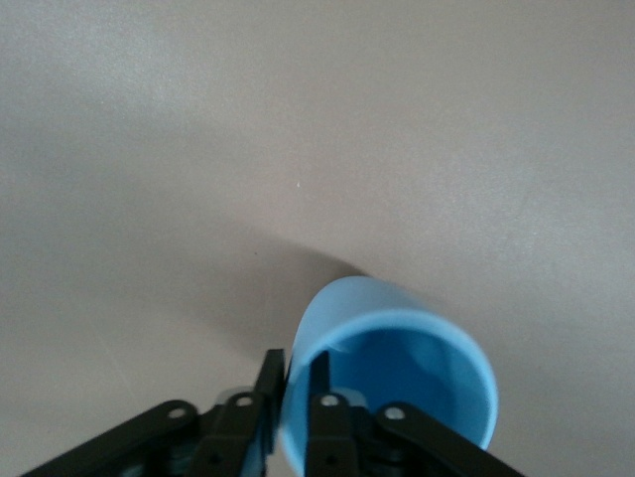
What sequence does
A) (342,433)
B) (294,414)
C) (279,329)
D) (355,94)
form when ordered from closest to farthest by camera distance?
1. (342,433)
2. (294,414)
3. (355,94)
4. (279,329)

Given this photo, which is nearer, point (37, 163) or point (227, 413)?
point (227, 413)

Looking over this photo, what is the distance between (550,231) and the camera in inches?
8.75

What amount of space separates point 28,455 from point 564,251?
356 millimetres

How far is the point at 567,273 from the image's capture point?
0.23m

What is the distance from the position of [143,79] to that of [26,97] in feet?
0.22

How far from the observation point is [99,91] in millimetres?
210

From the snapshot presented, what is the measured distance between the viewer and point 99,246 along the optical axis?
0.22 metres

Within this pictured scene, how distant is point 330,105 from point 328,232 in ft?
0.23

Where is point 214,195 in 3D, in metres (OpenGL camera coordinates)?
(-0.060, 0.027, -0.219)

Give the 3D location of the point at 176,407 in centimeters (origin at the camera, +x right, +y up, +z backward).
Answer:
(-4.3, -4.9, -11.4)

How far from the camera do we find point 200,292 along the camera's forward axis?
0.23 metres

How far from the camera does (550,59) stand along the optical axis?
20.7cm

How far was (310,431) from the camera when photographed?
105 millimetres

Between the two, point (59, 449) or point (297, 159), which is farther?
point (59, 449)

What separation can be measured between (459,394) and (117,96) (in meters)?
0.23

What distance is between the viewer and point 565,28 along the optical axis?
205 mm
